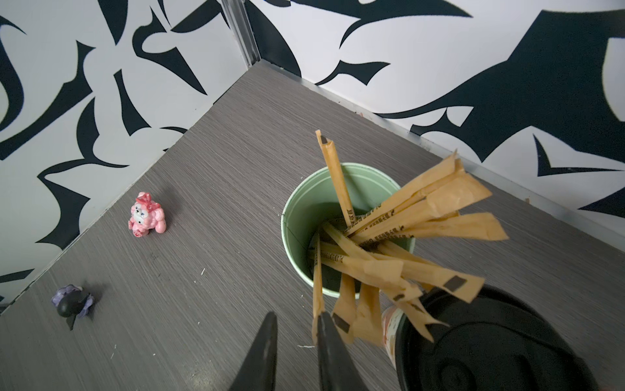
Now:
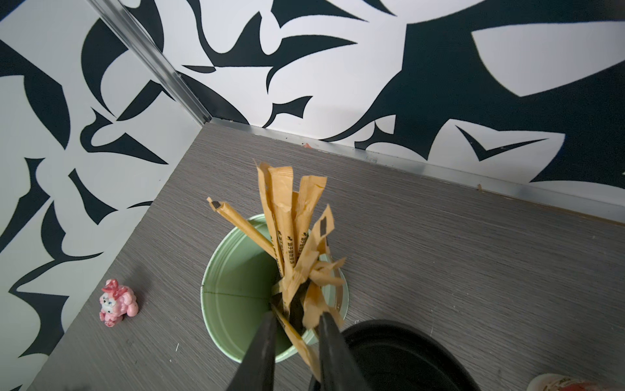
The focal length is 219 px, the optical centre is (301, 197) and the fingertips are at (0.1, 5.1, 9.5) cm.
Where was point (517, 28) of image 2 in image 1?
out of view
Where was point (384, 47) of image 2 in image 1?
[503, 29]
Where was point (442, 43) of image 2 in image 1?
[571, 40]
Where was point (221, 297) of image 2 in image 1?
[288, 232]
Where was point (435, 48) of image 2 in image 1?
[557, 44]
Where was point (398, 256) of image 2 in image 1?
[436, 243]
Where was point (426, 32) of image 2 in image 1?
[558, 22]
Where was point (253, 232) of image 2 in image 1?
[341, 179]
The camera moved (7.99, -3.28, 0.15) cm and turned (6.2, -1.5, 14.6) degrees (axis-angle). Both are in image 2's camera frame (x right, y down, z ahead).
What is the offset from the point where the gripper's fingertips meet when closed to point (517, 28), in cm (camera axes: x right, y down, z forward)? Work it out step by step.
In image 1: out of view, so can't triangulate
Depth ≈ 17.8 cm
Right of the camera ≈ 17.6 cm
Down from the camera ≈ -12.8 cm
From the fingertips = (right, down, depth) - fingertips = (17.6, -12.8, 17.8) - (0.1, 5.1, 9.5) = (17.5, -17.9, 8.3) cm
Is that point where the fingertips would close? no
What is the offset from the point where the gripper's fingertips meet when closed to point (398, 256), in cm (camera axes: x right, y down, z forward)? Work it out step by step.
In image 1: (436, 243)
Lens distortion: small
Corrected for the turn = (436, 243) rotated by (-6.2, 1.5, -14.6) degrees = (458, 231)
Parallax in x = 458 - 398 = 60 px
Pixels from centre = 458 - 301 = 157 px
Depth = (focal length × move right - pixels from centre × move ahead) / parallax = (219 × 7.99 - 157 × 0.15) / 60 = (1749.81 - 23.55) / 60 = 1726.26 / 60 = 28.8 cm
Right of the camera ≈ 12.8 cm
Down from the camera ≈ 7.3 cm
From the fingertips = (right, down, depth) - fingertips = (12.8, 7.3, 28.8) - (0.1, 5.1, 9.5) = (12.7, 2.2, 19.3) cm
Is that point where the fingertips would close? no
